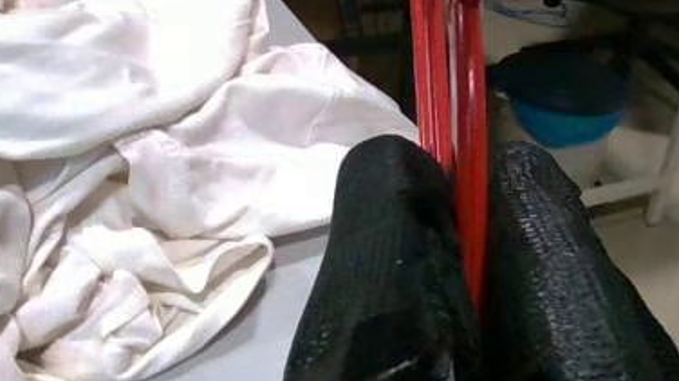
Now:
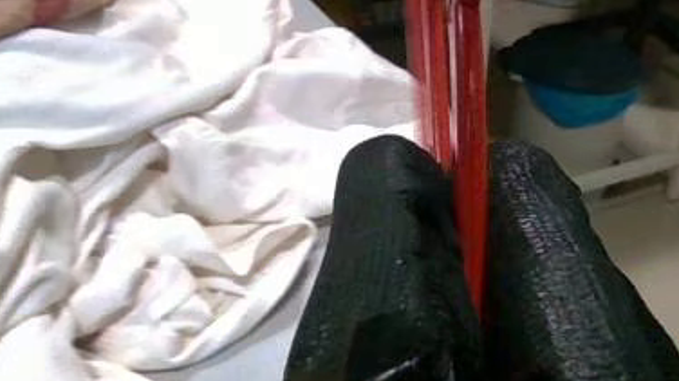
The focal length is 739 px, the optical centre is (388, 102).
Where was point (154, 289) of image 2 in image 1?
[105, 303]
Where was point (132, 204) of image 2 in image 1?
[89, 216]
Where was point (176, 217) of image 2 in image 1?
[133, 231]
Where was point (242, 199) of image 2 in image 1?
[203, 215]
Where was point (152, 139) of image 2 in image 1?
[113, 152]
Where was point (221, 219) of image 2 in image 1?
[179, 234]
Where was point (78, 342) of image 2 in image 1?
[23, 355]
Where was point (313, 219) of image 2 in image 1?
[271, 238]
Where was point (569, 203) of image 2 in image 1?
on the gripper
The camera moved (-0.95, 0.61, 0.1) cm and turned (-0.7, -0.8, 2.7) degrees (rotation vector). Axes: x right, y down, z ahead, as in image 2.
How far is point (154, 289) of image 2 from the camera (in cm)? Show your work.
Same point in image 1: (105, 303)
Lens distortion: small
Without the rotation = (105, 303) rotated by (0.7, 0.8, -2.7) degrees = (127, 305)
Parallax in x = 127 - 154 = -27 px
Pixels from centre = 127 - 388 = -261 px
Depth = (focal length · move right - pixels from centre · move ahead) / parallax = (739 · (-0.95) - (-261) · 0.1) / (-27) = (-702.05 - (-26.1)) / (-27) = -675.95 / (-27) = 25.0 cm
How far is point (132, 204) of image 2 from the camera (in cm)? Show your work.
Same point in image 1: (89, 216)
Lens distortion: small
Without the rotation = (89, 216) rotated by (0.7, 0.8, -2.7) degrees = (107, 220)
Parallax in x = 107 - 132 = -25 px
Pixels from centre = 107 - 388 = -281 px
Depth = (focal length · move right - pixels from centre · move ahead) / parallax = (739 · (-0.95) - (-281) · 0.1) / (-25) = (-702.05 - (-28.1)) / (-25) = -673.95 / (-25) = 27.0 cm
